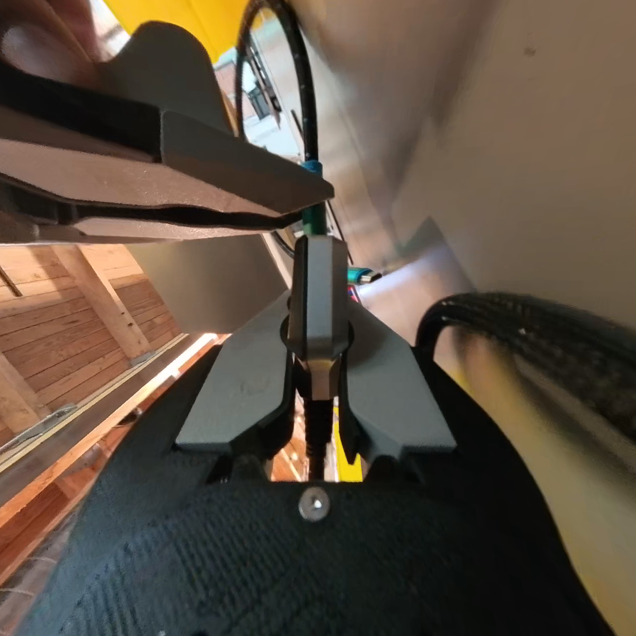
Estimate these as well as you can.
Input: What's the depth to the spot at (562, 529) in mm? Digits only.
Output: 69
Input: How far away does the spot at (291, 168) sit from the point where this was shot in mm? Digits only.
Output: 97
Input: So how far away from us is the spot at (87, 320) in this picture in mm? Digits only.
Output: 2882
